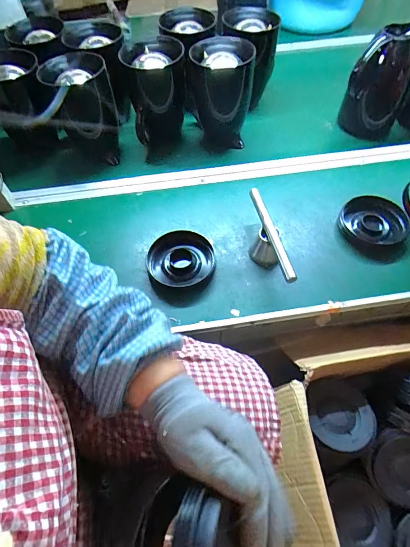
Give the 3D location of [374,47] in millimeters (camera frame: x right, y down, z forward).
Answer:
(347, -462, 661)

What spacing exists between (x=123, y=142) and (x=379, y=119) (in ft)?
2.027

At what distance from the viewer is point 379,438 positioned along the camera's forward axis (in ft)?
1.763

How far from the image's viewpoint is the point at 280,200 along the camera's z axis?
66.9cm

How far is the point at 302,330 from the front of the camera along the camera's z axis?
2.218ft

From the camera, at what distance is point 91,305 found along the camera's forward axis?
0.306m

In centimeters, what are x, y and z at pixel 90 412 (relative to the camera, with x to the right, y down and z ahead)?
(-12.6, 15.1, 35.3)

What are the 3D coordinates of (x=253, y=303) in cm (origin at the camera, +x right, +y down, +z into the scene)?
(8.3, 5.0, 55.1)

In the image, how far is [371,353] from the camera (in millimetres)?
531

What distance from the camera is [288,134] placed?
0.833 meters

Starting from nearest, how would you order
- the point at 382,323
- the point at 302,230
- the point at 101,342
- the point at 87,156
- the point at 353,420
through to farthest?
the point at 101,342 → the point at 353,420 → the point at 302,230 → the point at 382,323 → the point at 87,156

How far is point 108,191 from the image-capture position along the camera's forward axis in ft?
2.286

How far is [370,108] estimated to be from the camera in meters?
0.762

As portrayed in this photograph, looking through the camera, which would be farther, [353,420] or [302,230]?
[302,230]

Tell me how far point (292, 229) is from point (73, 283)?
0.447 m

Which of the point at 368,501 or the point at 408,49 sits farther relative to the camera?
the point at 408,49

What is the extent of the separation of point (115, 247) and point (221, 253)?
199 mm

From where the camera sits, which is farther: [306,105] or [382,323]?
[306,105]

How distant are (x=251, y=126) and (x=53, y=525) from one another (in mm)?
839

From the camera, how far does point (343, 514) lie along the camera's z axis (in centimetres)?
52.7

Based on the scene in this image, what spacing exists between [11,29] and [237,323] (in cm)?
91.2

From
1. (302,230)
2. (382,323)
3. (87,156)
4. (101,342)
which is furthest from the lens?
(87,156)

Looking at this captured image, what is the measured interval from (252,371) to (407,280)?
0.340m
